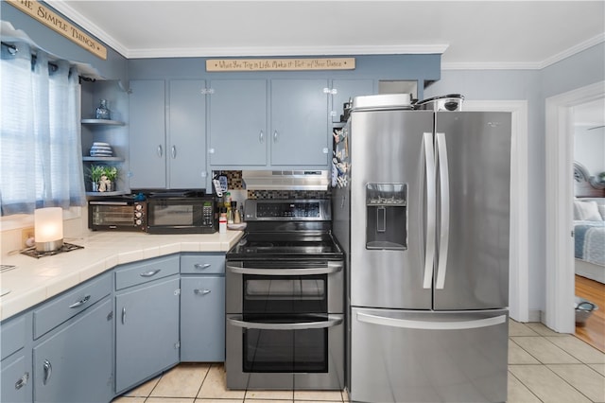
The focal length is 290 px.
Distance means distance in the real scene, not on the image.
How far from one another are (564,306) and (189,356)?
10.7 feet

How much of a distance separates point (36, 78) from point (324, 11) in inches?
73.7

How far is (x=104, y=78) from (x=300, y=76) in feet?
4.99

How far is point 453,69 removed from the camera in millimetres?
2756

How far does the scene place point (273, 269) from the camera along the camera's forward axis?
6.07 ft

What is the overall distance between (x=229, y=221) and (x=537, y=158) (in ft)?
9.82

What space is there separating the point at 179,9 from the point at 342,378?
2.64 m

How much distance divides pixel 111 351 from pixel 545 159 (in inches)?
149

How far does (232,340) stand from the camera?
1.88m

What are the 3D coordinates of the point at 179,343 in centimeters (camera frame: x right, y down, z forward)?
(-88, 101, 206)

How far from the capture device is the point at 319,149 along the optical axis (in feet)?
7.85

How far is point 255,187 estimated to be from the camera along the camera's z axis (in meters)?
2.46

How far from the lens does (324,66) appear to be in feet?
7.72

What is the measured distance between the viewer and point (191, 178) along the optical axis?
8.04 ft

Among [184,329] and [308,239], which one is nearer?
[184,329]

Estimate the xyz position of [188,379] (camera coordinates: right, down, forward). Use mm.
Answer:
(-794, 1242, 2018)

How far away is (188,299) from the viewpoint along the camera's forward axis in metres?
2.04

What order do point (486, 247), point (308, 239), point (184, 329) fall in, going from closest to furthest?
point (486, 247) → point (184, 329) → point (308, 239)

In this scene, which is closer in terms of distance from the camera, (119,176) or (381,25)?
(381,25)

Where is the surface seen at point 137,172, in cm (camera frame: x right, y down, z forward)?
(-139, -24, 245)

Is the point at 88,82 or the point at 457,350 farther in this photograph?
the point at 88,82

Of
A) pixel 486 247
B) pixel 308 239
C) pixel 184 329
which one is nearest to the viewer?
pixel 486 247

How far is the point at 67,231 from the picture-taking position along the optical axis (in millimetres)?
2225
